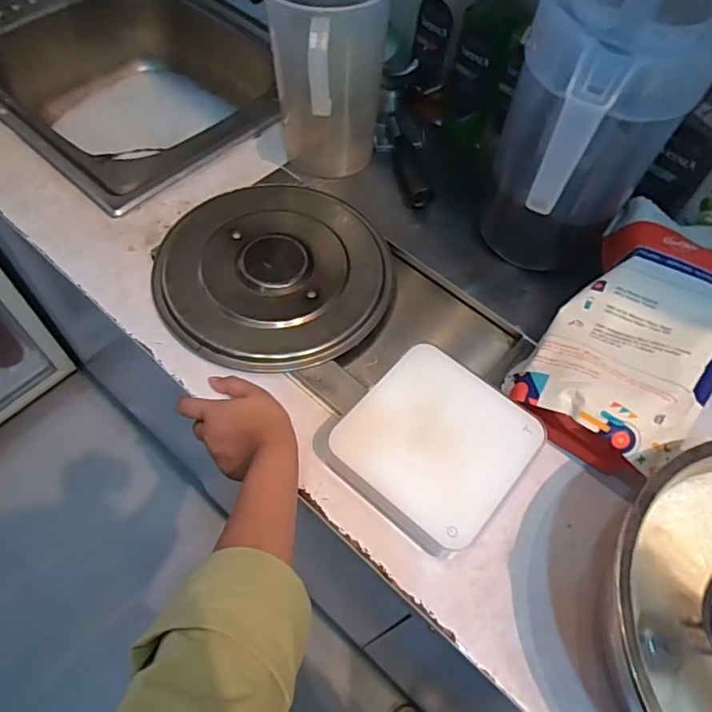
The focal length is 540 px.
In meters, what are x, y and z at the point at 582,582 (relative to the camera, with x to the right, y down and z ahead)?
(0.201, 0.200, 0.480)

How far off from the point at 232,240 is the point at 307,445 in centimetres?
26.8

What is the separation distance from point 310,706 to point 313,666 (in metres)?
0.08

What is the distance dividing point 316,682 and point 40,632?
0.72m

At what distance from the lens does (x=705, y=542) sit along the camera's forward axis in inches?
16.72

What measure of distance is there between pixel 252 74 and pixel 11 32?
14.99 inches

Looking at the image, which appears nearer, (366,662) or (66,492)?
(366,662)

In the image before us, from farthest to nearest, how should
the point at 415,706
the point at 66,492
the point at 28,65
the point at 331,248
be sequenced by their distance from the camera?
the point at 66,492
the point at 415,706
the point at 28,65
the point at 331,248

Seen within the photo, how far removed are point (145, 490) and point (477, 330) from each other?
3.720 feet

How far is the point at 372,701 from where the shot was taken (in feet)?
3.83

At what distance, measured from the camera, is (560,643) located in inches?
17.90

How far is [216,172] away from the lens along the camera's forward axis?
729mm

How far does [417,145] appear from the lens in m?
0.74

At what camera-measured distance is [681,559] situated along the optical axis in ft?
1.35

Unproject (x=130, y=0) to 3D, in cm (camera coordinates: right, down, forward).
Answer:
(-38.9, -61.3, 93.4)

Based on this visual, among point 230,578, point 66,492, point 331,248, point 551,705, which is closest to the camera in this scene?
point 230,578

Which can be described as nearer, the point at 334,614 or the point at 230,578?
the point at 230,578

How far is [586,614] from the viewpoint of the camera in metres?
0.47

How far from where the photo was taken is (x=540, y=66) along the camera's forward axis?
484 millimetres

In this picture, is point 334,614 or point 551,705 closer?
point 551,705

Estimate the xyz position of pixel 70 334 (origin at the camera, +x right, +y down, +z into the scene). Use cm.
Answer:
(-74.8, -5.5, 141.7)

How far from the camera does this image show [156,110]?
0.98 m

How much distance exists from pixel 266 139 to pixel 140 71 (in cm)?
46.2
